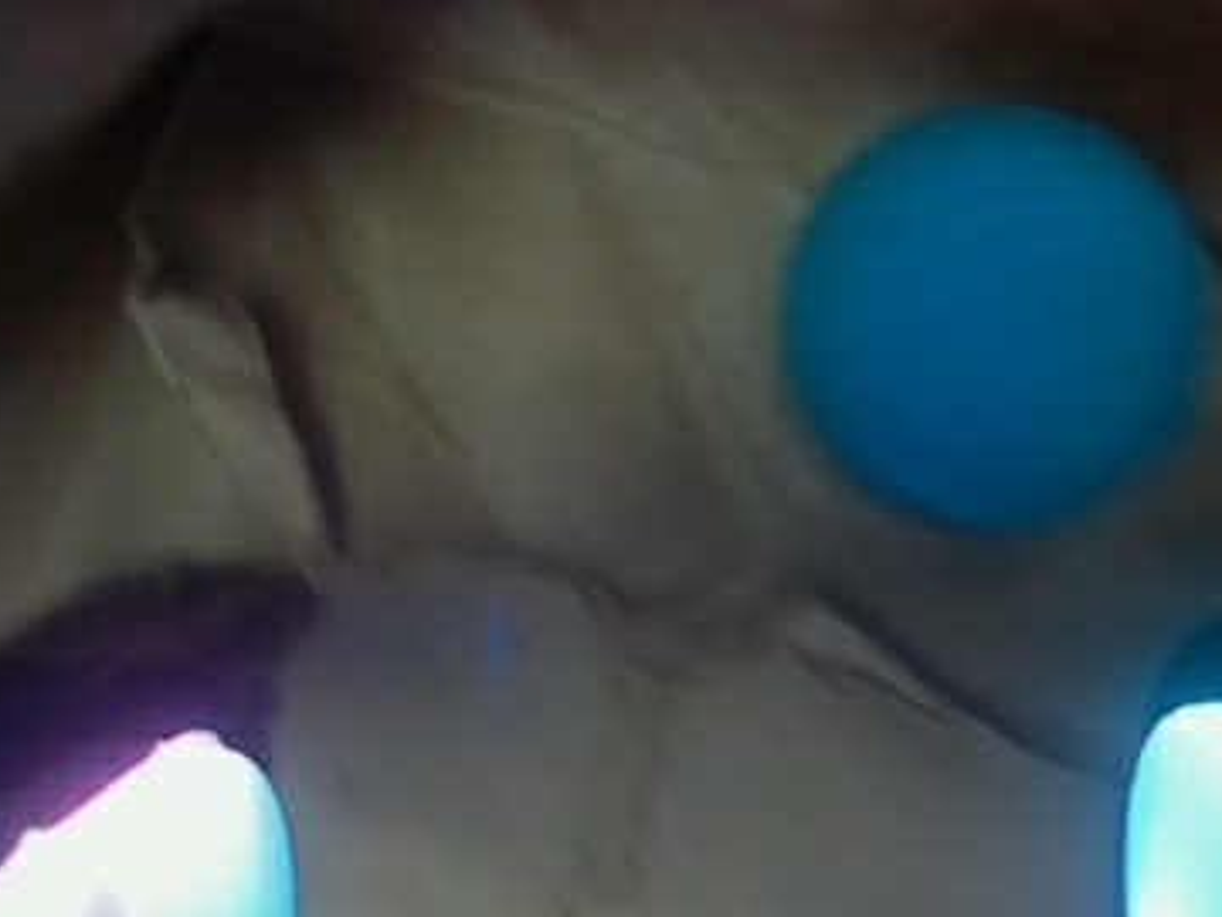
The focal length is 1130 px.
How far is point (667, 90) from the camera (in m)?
0.126
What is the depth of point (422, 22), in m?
0.125
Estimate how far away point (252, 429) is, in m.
0.118
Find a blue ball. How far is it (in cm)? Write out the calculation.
Position in the image: (996, 317)
Opposite edges: (996, 106), (996, 531)
Apparent span = 531 - 106 = 425 px
Actual span ≈ 4.0 cm
Depth = focal length · actual span / apparent span = 1130 · 4.0 / 425 = 10.6 cm
